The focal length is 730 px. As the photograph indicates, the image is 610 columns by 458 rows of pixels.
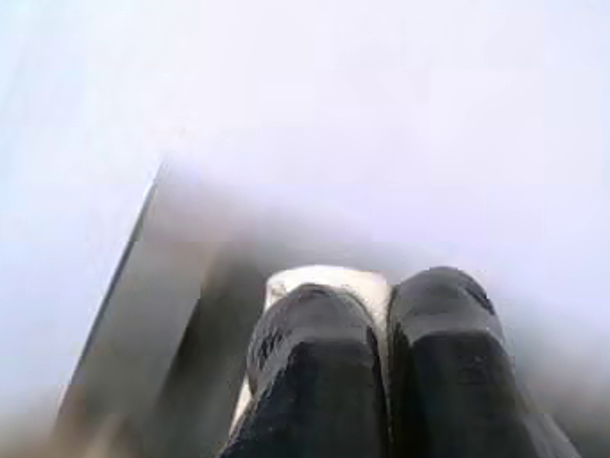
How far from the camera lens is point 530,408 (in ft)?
0.217

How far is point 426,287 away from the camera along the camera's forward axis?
9.4 cm

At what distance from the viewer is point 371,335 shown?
0.268 ft

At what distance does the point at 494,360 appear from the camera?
0.229 ft

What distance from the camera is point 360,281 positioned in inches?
4.19

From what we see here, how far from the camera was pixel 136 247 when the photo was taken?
16.51 inches

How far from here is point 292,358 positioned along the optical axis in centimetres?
7.0

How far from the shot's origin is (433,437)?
64 mm
